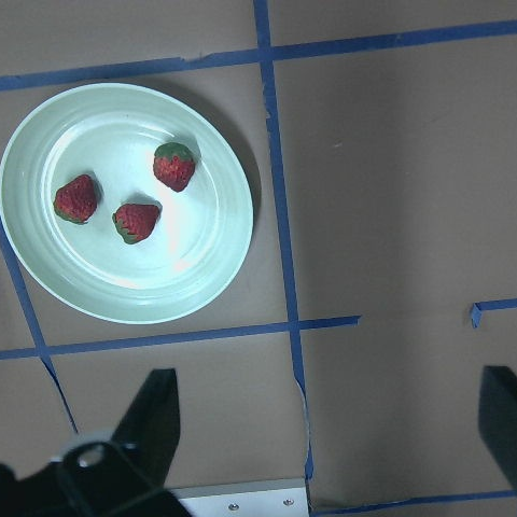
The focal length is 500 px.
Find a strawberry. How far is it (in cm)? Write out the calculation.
Pixel: (173, 162)
Edges: (155, 152), (191, 176)
Span in the image = sqrt((191 - 155)**2 + (176 - 152)**2) = 43 px
Actual span ~ 3.1 cm
Depth = focal length * actual span / span in the image = 500 * 3.1 / 43 = 36.0 cm
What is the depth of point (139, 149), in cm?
39.7
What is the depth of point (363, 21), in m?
0.369
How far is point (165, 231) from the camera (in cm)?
42.6
